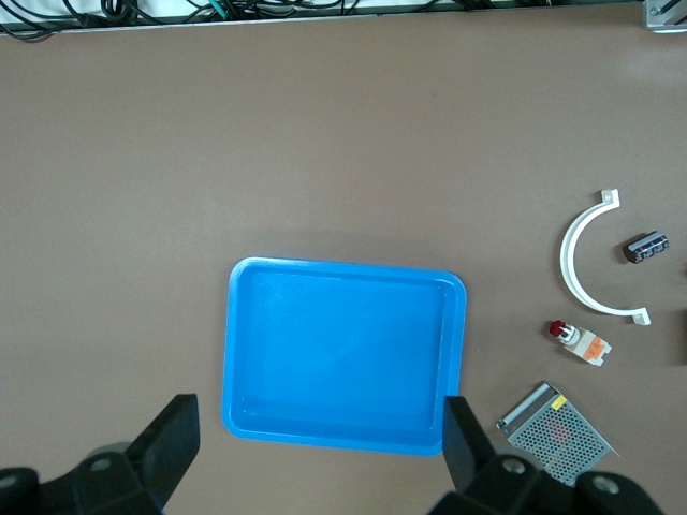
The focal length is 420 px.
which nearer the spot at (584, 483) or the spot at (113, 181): the spot at (584, 483)
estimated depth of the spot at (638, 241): 580 millimeters
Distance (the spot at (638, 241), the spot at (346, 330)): 432 millimeters
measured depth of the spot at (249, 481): 626 millimeters
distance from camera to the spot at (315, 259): 612 millimeters
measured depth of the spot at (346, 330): 612 millimeters
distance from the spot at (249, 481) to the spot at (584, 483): 632 millimeters
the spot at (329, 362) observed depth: 615 millimeters
